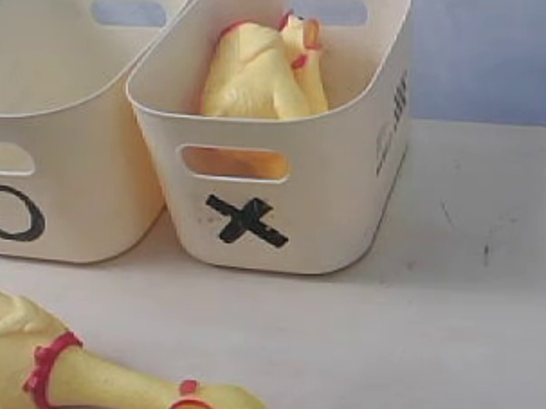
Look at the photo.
Given 30cm, is the spot at pixel (128, 188) nearer the camera than that? Reply YES or NO.
NO
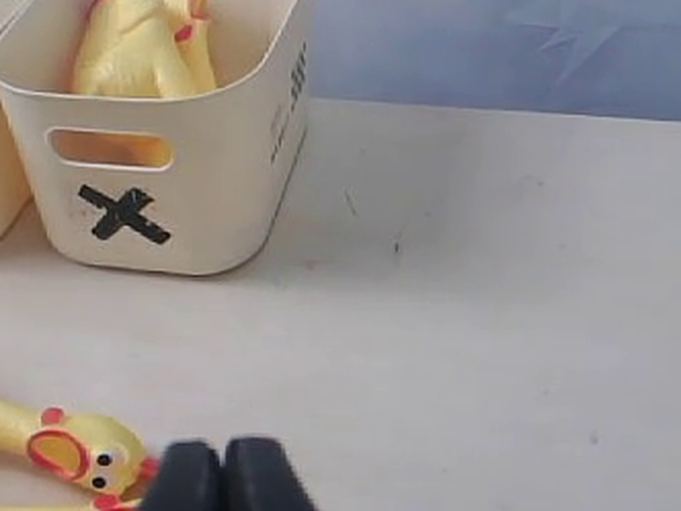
Given 40cm, is the spot at pixel (39, 319) nearer the camera than that? Reply YES or NO.
NO
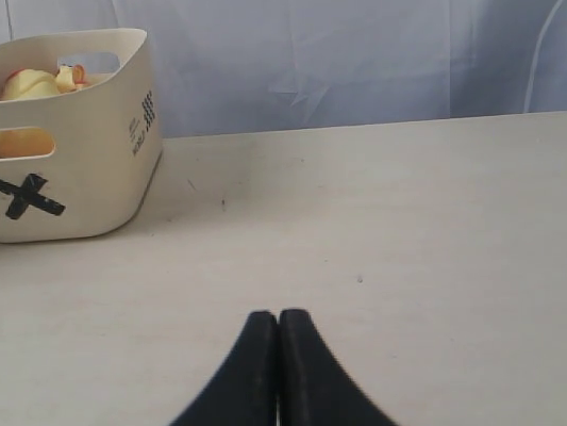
Given 40cm, is the spot at pixel (265, 11) nearer the camera than that? Reply YES or NO.
NO
